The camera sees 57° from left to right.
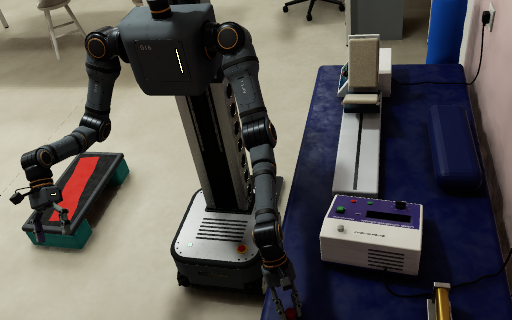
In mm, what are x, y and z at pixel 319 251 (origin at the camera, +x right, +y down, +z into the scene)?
(193, 279, 1436)

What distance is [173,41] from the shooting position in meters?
1.391

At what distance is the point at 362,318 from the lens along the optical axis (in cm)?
124.8

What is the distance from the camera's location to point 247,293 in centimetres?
204.2

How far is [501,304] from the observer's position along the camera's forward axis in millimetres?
1225

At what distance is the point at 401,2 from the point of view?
345.9 cm

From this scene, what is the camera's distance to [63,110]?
3538 millimetres

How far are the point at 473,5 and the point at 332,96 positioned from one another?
0.810 meters

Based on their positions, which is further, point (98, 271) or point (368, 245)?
point (98, 271)

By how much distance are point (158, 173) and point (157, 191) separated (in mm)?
159

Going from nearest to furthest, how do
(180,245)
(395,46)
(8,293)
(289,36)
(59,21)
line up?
(180,245) < (8,293) < (395,46) < (289,36) < (59,21)

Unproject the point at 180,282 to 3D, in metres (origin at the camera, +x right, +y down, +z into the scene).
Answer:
(-0.336, 0.545, 2.097)

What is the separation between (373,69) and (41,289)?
183.1 centimetres

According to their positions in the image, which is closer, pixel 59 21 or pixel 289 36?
pixel 289 36

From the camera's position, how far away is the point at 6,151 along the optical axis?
322.0cm

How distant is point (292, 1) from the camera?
4.288 meters

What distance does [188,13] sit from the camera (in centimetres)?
141.9

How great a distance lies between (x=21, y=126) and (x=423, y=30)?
3.144m

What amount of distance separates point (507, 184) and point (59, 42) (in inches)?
167.00

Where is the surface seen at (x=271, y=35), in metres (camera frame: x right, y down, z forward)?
(0.132, -1.062, 4.021)

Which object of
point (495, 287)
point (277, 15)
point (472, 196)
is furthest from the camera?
point (277, 15)

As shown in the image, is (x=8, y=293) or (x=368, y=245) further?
(x=8, y=293)

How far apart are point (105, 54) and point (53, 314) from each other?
1.307 m
